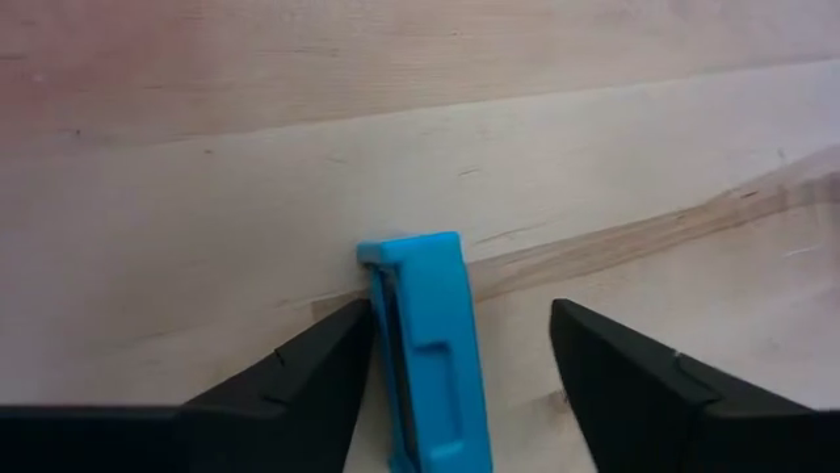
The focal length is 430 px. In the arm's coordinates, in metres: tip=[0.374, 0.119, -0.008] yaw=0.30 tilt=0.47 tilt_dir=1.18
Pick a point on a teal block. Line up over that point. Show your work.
Teal block: at (427, 347)
Where the gripper would land: (452, 310)
Error right in the picture ≈ -0.015 m
Error up in the picture ≈ -0.004 m
Picture right, in the arm's axes = (cos(yaw), sin(yaw)) = (cos(0.30), sin(0.30)) = (0.955, 0.296)
Picture up, in the arm's axes = (-sin(yaw), cos(yaw)) = (-0.296, 0.955)
Move = error right · picture right + error up · picture up = -0.015 · (0.955, 0.296) + (-0.004) · (-0.296, 0.955) = (-0.013, -0.008) m
Target = tip + move = (0.374, 0.119) + (-0.013, -0.008) = (0.361, 0.111) m
Distance to move = √((-0.013)² + (-0.008)²) = 0.015 m
Lined up to begin with (within 0.02 m)? 0.015 < 0.02, so yes
